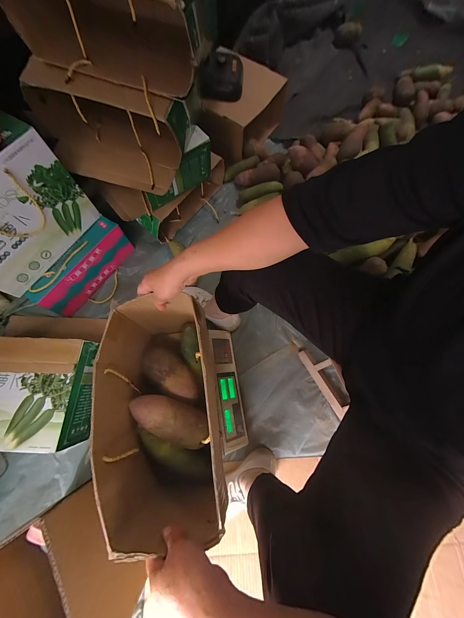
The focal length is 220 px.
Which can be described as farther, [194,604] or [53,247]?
[53,247]

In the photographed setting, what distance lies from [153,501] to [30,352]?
1.636 ft

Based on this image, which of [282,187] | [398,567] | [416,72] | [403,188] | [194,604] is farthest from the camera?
[416,72]

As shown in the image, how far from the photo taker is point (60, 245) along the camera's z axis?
0.667m

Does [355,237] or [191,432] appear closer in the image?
[355,237]

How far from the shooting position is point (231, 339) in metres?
0.728

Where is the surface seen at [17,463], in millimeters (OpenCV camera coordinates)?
(-596, 429, 614)

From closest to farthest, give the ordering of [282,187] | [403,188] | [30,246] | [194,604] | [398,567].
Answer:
1. [403,188]
2. [194,604]
3. [398,567]
4. [30,246]
5. [282,187]

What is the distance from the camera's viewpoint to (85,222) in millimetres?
694

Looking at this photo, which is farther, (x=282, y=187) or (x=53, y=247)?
(x=282, y=187)

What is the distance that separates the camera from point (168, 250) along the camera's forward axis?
0.872 meters

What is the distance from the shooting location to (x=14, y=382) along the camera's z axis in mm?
570

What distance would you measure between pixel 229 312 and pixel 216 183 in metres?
0.675

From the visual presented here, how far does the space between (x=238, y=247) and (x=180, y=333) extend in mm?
401

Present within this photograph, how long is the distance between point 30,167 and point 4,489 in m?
0.832

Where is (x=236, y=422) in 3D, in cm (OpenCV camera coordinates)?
(1.3, 32.5, 63.2)

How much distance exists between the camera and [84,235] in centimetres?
70.7

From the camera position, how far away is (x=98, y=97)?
1.653 ft

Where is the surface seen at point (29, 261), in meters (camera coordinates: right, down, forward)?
(-0.567, -0.134, 0.619)

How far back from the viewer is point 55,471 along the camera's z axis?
2.053ft

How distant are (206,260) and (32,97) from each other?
744 mm

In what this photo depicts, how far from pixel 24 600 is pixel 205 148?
1.130 meters

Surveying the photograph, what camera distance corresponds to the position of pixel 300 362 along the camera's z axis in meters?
0.726
